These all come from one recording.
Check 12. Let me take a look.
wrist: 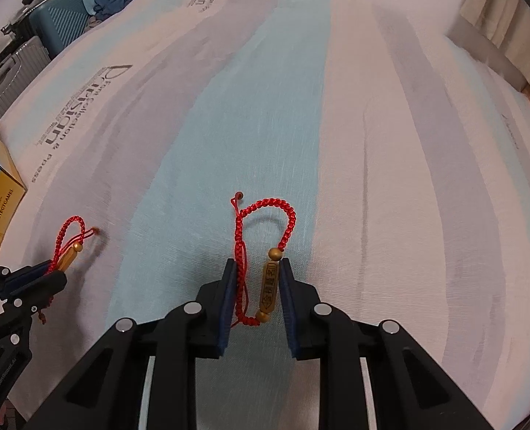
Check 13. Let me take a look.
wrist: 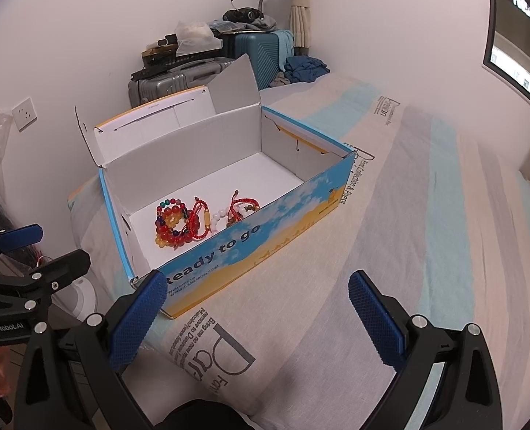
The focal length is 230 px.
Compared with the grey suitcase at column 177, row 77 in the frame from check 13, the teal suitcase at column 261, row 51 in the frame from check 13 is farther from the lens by 21.3 cm.
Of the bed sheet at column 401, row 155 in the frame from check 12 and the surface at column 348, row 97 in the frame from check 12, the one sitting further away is the surface at column 348, row 97 in the frame from check 12.
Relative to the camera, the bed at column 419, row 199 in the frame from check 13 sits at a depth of 45.3 cm.
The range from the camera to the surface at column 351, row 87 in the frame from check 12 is 27.1 cm.
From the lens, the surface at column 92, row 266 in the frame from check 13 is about 32.3 cm away.
